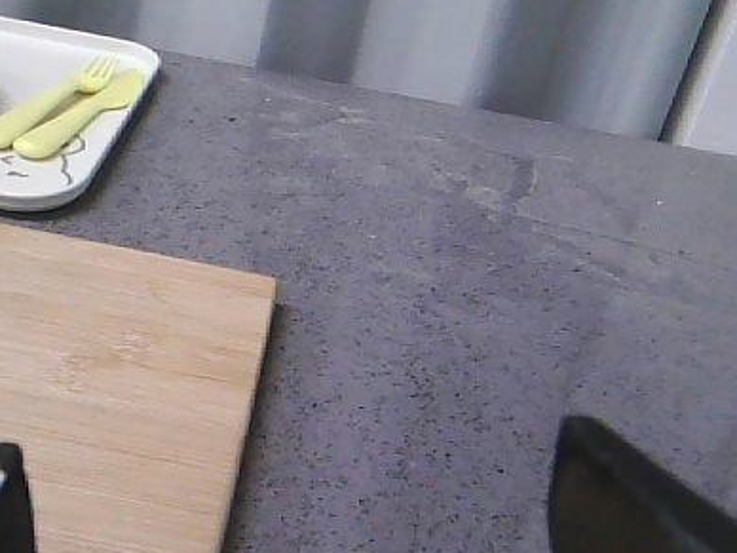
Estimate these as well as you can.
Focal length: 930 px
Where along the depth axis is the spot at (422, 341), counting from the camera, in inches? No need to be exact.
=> Approx. 18 inches.
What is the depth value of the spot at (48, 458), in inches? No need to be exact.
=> Approx. 12 inches.
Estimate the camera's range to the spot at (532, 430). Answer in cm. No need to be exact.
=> Approx. 41 centimeters.
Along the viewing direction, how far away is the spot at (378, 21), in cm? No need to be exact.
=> Approx. 75 centimeters.
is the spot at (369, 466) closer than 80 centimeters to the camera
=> Yes.
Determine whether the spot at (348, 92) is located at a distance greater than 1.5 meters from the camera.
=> No.
